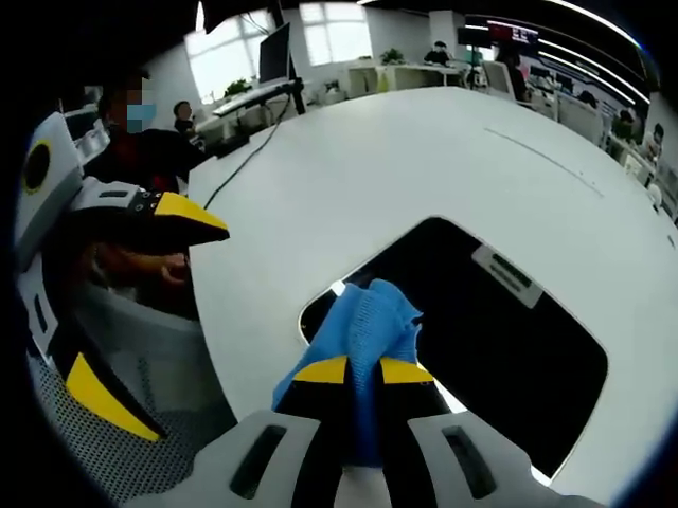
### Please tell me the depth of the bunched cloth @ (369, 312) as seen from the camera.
The distance from the camera to the bunched cloth @ (369, 312) is 11.9 centimetres.

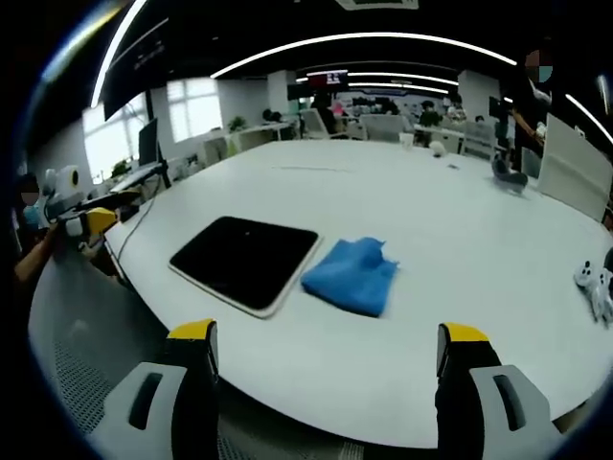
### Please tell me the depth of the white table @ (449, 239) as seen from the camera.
The distance from the camera to the white table @ (449, 239) is 28.4 centimetres.

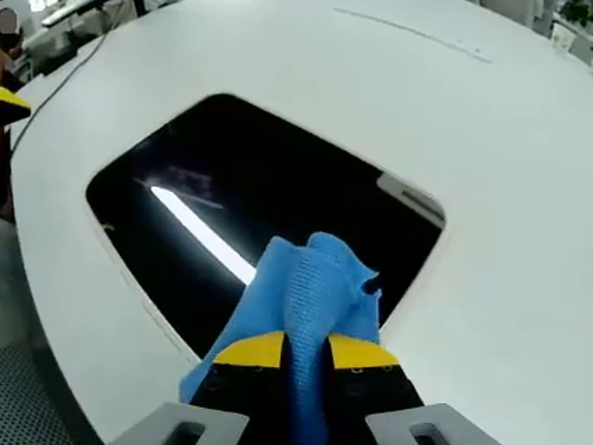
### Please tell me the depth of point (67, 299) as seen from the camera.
The distance from the camera to point (67, 299) is 14.5 centimetres.

